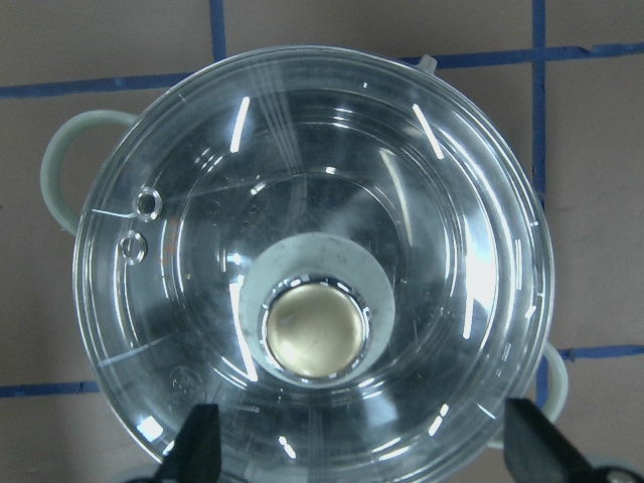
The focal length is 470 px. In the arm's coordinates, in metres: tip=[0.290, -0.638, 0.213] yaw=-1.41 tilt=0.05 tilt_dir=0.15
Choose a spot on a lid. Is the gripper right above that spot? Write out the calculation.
Lid: pixel (314, 254)
Going straight down, the gripper lands at: (353, 382)
Error right in the image ≈ -0.014 m
Error up in the image ≈ 0.050 m
Image right, in the arm's axes = (cos(yaw), sin(yaw)) = (cos(-1.41), sin(-1.41)) = (0.160, -0.987)
Image up, in the arm's axes = (-sin(yaw), cos(yaw)) = (0.987, 0.160)
Move = error right × image right + error up × image up = -0.014 × (0.160, -0.987) + 0.050 × (0.987, 0.160) = (0.047, 0.022) m
Goal = tip + move = (0.290, -0.638) + (0.047, 0.022) = (0.337, -0.616) m
Length of the move = √(0.047² + 0.022²) = 0.052 m
Lined up (within 0.02 m)? 0.052 ≥ 0.02, so no
